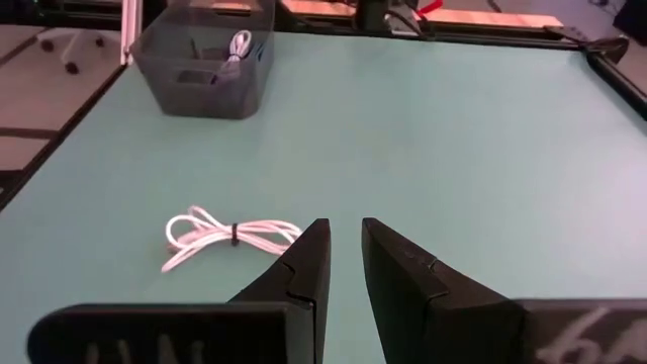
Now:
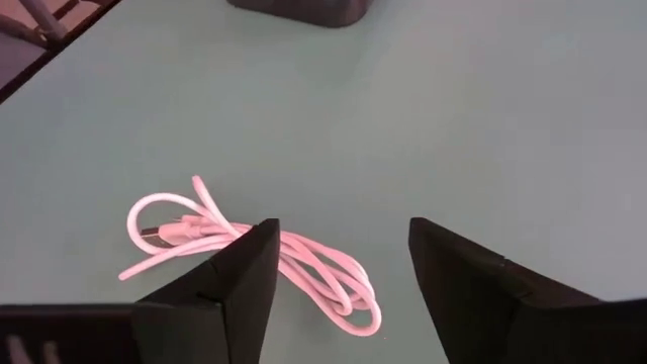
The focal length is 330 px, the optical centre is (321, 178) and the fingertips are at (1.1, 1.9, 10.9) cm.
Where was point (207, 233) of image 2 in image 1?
[210, 232]
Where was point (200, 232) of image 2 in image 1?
[205, 232]
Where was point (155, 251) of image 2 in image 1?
[183, 246]
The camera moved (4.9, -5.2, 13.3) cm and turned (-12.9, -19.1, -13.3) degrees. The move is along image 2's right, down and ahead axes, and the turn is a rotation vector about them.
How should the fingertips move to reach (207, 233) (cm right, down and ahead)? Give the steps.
In image 1: (210, 232)
Lens distortion: small
Corrected for the turn = (210, 232) rotated by (12.9, 19.1, 13.3) degrees = (323, 143)
Parallax in x = 323 − 207 = 116 px
Pixels from centre = 323 − 321 = 2 px
Depth = (focal length × move right − pixels from centre × move ahead) ÷ parallax = (330 × 4.9 − 2 × 13.3) ÷ 116 = (1617 − 26.6) ÷ 116 = 1590.4 ÷ 116 = 13.7 cm
Right of the camera = (x − centre x) × depth ÷ focal length = (207 − 321) × 13.7 ÷ 330 = -4.7 cm
Down from the camera = (y − centre y) × depth ÷ focal length = (233 − 178) × 13.7 ÷ 330 = 2.3 cm
From the fingertips = (right, down, depth) − fingertips = (-4.7, 2.3, 13.7) − (1.1, 1.9, 10.9) = (-5.8, 0.4, 2.8) cm
Between the fingers? no
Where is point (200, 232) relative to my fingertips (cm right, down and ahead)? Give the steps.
In image 1: (205, 232)
Lens distortion: small
Corrected for the turn = (205, 232) rotated by (12.9, 19.1, 13.3) degrees = (319, 142)
Parallax in x = 319 − 200 = 119 px
Pixels from centre = 319 − 321 = -2 px
Depth = (focal length × move right − pixels from centre × move ahead) ÷ parallax = (330 × 4.9 − (-2) × 13.3) ÷ 119 = (1617 − (-26.6)) ÷ 119 = 1643.6 ÷ 119 = 13.8 cm
Right of the camera = (x − centre x) × depth ÷ focal length = (200 − 321) × 13.8 ÷ 330 = -5.1 cm
Down from the camera = (y − centre y) × depth ÷ focal length = (232 − 178) × 13.8 ÷ 330 = 2.3 cm
From the fingertips = (right, down, depth) − fingertips = (-5.1, 2.3, 13.8) − (1.1, 1.9, 10.9) = (-6.2, 0.4, 2.9) cm
Between the fingers? no
